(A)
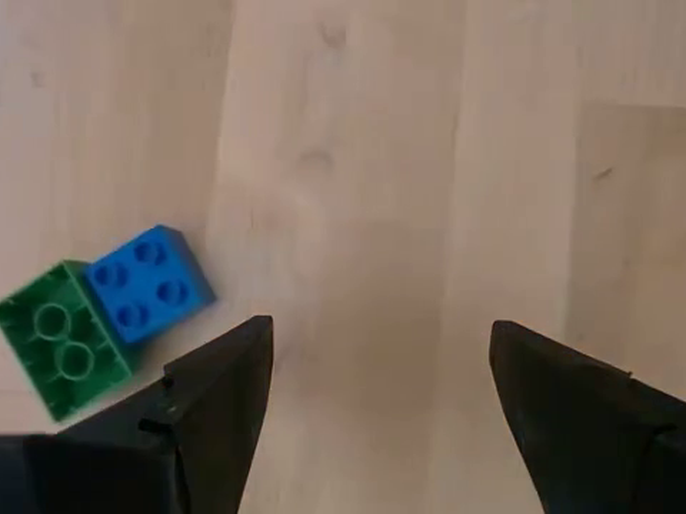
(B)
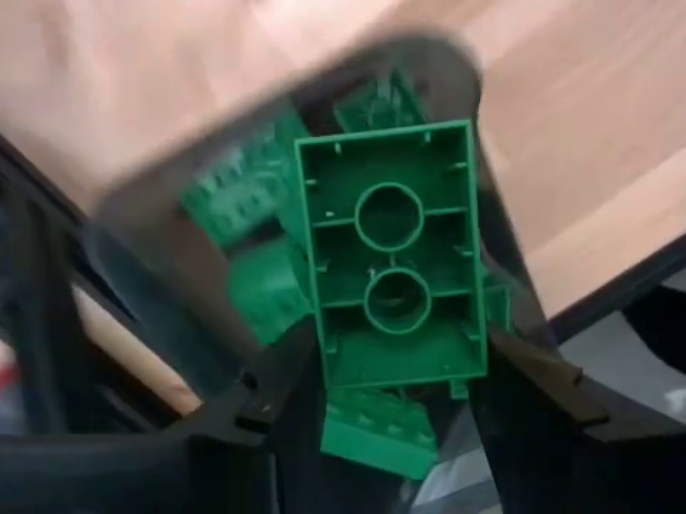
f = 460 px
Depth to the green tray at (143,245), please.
~24.2 cm.
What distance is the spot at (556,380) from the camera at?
~7.1 cm.
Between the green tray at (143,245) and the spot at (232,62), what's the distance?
~10.4 cm.
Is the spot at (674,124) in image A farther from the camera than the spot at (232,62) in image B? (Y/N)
N.
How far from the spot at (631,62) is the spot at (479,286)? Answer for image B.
~19.3 cm.
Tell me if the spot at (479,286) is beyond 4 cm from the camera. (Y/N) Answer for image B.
Y.
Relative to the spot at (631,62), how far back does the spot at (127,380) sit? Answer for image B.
~5.0 cm.
